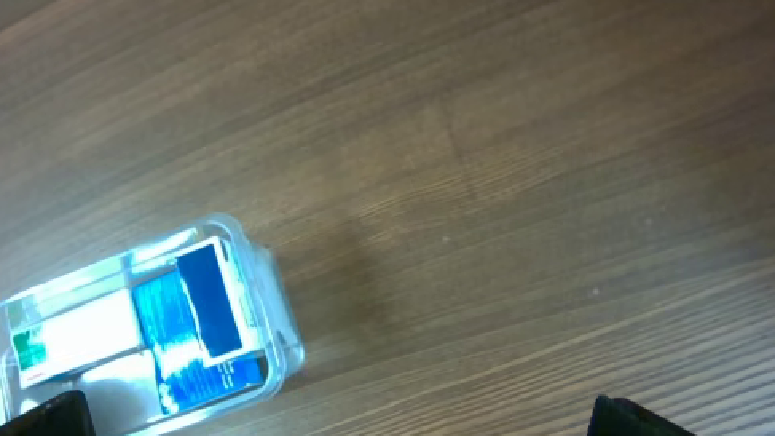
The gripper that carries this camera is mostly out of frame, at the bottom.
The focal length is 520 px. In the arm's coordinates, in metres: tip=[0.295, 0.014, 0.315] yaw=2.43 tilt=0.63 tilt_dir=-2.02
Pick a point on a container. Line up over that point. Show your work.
Container: at (158, 331)
Where the gripper would land: (431, 342)
Gap right in the image ≈ -0.219 m
Gap up in the image ≈ 0.008 m
Image right, in the arm's axes = (cos(yaw), sin(yaw)) = (cos(2.43), sin(2.43)) = (-0.757, 0.653)
Image up, in the arm's axes = (-sin(yaw), cos(yaw)) = (-0.653, -0.757)
Move = gap right × image right + gap up × image up = -0.219 × (-0.757, 0.653) + 0.008 × (-0.653, -0.757) = (0.161, -0.149) m
New position = tip + move = (0.295, 0.014) + (0.161, -0.149) = (0.456, -0.135) m
Length of the move = √(0.161² + (-0.149)²) = 0.219 m
Already lined up (within 0.02 m)? 0.219 ≥ 0.02, so no
